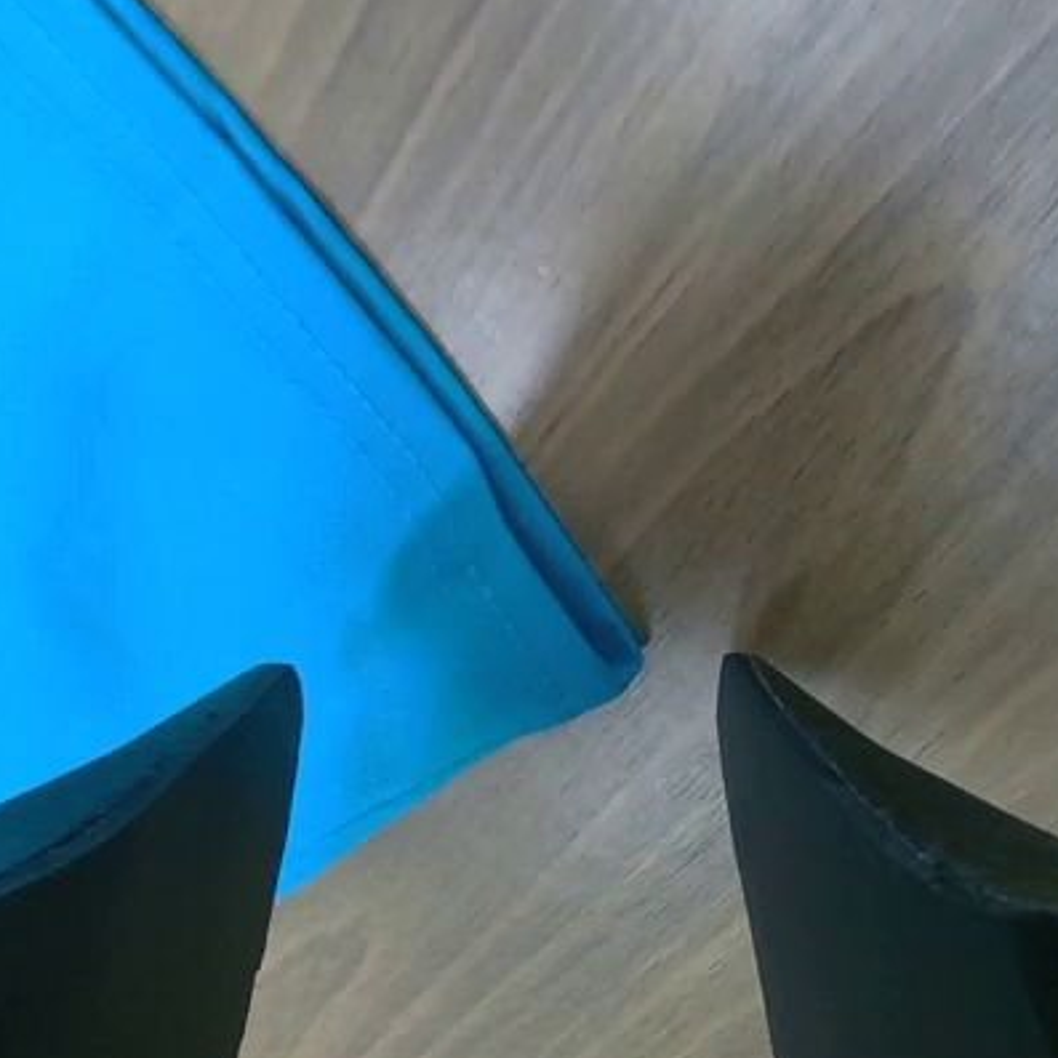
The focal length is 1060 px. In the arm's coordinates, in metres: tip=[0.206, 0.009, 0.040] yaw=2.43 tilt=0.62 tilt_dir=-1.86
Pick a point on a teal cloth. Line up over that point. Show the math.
Teal cloth: pixel (73, 430)
Spot straight below the gripper: (538, 645)
Offset right in the picture ≈ -0.077 m
Offset up in the picture ≈ 0.031 m
Picture right, in the arm's axes = (cos(yaw), sin(yaw)) = (cos(2.43), sin(2.43)) = (-0.757, 0.653)
Picture up, in the arm's axes = (-sin(yaw), cos(yaw)) = (-0.653, -0.757)
Move = offset right * picture right + offset up * picture up = -0.077 * (-0.757, 0.653) + 0.031 * (-0.653, -0.757) = (0.038, -0.074) m
Goal = tip + move = (0.206, 0.009) + (0.038, -0.074) = (0.244, -0.065) m
Distance to move = sqrt(0.038^2 + (-0.074)^2) = 0.083 m
Lined up before the move (within 0.02 m)? 0.083 >= 0.02, so no
